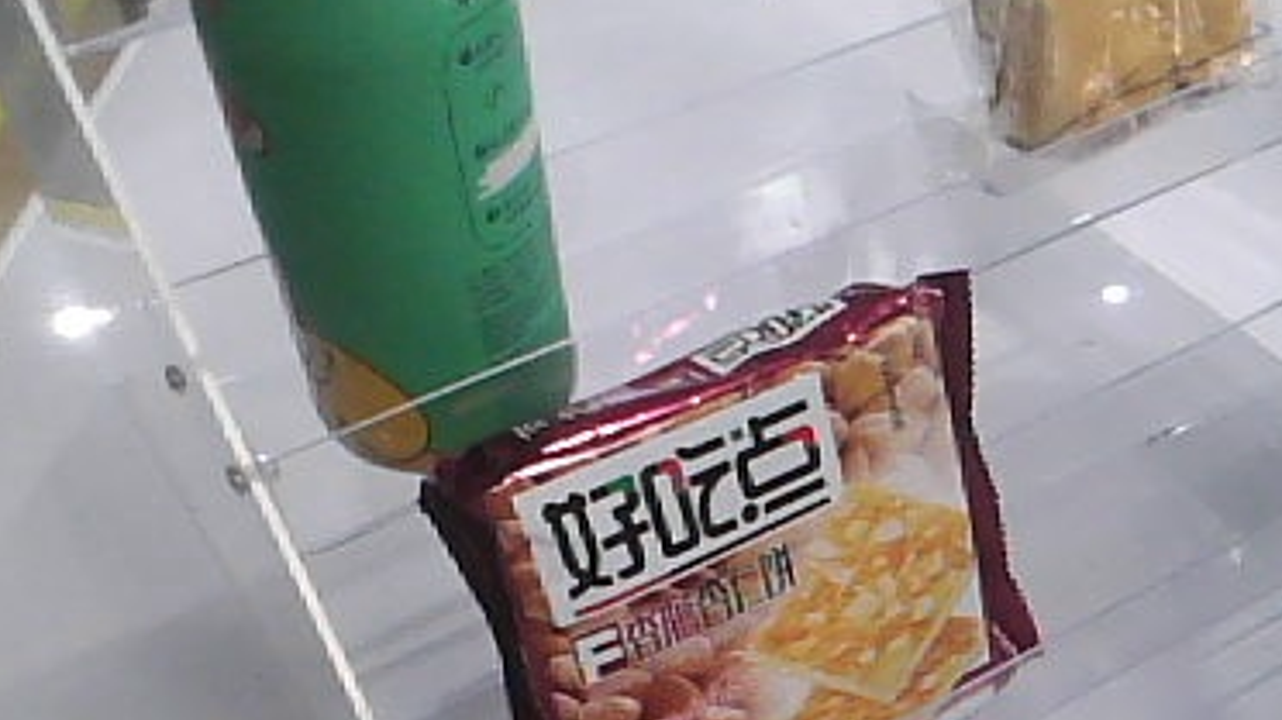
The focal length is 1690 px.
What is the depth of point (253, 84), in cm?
34.3
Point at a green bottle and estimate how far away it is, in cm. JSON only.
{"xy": [356, 22], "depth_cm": 33.3}
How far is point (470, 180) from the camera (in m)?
0.36
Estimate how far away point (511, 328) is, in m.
0.39
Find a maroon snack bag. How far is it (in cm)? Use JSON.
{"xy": [739, 573], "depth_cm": 40.6}
